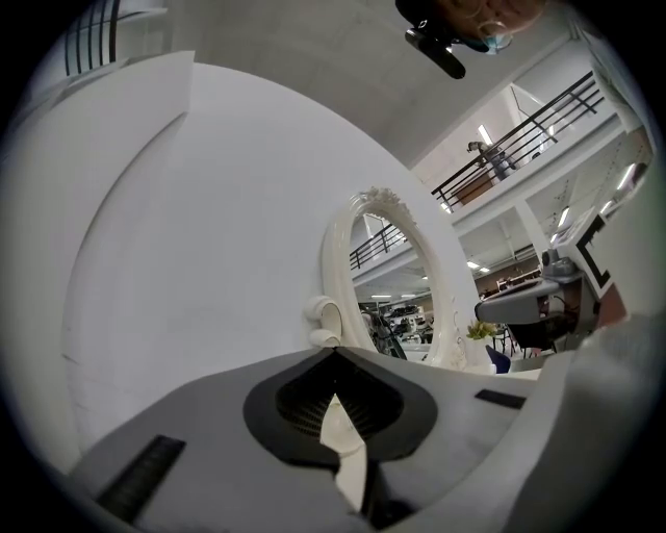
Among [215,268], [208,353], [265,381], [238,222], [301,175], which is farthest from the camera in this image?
[301,175]

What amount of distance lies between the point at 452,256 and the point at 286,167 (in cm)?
103.5

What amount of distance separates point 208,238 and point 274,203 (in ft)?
0.601

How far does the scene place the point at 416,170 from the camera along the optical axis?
12.704 feet

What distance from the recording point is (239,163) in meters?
0.367

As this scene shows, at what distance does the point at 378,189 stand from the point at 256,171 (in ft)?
1.348

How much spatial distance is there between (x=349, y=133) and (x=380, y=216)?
2.542 feet

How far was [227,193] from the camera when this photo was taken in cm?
32.2

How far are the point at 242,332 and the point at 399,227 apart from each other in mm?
661

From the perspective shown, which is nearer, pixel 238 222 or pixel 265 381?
pixel 265 381

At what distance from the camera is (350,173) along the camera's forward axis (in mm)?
624

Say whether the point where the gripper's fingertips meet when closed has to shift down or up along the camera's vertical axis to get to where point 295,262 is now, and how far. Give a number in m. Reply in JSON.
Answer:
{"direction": "up", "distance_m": 0.061}

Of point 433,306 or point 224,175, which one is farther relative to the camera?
point 433,306

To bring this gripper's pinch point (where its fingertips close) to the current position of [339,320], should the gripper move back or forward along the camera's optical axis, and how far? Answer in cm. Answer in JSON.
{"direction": "forward", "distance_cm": 18.3}

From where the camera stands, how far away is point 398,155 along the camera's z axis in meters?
3.703

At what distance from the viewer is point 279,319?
0.289 m

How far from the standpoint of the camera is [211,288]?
0.805 feet

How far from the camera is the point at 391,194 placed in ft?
1.871

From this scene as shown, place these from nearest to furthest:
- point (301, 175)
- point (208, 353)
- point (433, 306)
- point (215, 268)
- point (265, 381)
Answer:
1. point (265, 381)
2. point (208, 353)
3. point (215, 268)
4. point (301, 175)
5. point (433, 306)

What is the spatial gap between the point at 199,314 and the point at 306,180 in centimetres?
46.5

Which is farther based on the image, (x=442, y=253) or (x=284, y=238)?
(x=442, y=253)

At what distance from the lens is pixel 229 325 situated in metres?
0.241

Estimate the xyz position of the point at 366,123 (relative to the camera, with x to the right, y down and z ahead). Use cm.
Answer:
(79.8, -347.1, 298.3)

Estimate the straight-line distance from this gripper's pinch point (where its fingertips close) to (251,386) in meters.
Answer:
0.073

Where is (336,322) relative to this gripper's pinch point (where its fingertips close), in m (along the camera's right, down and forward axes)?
(-0.003, 0.054, 0.181)

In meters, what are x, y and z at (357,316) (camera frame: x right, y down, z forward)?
(0.048, 0.104, 0.309)

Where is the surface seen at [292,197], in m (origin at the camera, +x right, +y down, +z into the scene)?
(-0.116, -0.196, 0.416)
